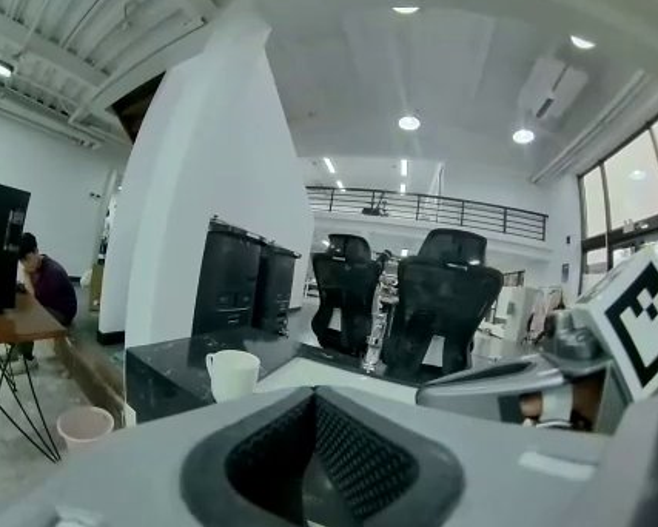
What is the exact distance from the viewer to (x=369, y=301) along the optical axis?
1.534 m

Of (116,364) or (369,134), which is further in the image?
(369,134)

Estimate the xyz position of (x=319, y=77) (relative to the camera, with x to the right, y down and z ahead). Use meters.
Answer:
(-0.174, -4.716, 5.061)

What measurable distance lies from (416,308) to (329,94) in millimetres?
6508

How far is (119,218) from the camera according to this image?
4.366ft

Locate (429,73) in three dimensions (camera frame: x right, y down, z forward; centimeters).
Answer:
(235.5, -442.0, 439.1)

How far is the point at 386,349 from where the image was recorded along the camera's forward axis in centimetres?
118.5

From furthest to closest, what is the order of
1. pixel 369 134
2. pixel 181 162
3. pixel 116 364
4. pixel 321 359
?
pixel 369 134 > pixel 116 364 > pixel 181 162 > pixel 321 359

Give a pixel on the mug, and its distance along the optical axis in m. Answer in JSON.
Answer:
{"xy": [233, 373], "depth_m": 0.323}

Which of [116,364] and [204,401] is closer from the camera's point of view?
[204,401]

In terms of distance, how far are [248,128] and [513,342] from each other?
27.050 feet

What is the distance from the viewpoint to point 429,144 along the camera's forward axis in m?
6.279

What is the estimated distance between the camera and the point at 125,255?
1.366 meters

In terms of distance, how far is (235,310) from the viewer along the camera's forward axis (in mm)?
1495

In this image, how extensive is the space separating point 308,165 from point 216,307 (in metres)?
7.261

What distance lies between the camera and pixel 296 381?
0.553m

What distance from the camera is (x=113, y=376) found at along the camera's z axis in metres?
1.003

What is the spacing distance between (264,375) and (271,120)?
3312 mm
